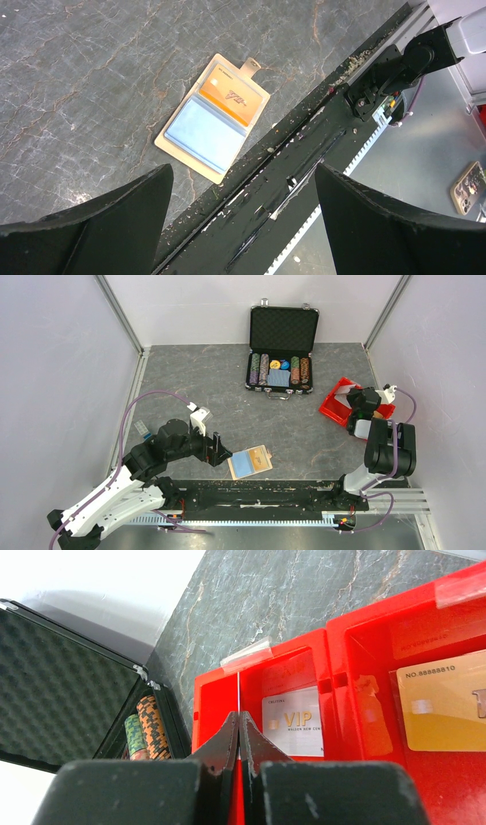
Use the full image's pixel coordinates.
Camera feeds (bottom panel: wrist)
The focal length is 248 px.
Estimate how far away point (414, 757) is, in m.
0.154
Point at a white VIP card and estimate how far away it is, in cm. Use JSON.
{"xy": [293, 722], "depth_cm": 21.6}
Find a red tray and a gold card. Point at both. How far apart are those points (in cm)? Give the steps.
Red tray: at (215, 705), depth ≈ 20.9 cm
Gold card: at (441, 701), depth ≈ 14.5 cm
Difference across the image ≈ 14.1 cm
Depth difference = 20.9 - 14.5 = 6.4 cm
Total distance = √(difference across the image² + depth difference²) = √(14.1² + 6.4²) = 15.5 cm
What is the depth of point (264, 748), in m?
0.090
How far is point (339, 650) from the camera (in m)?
0.125
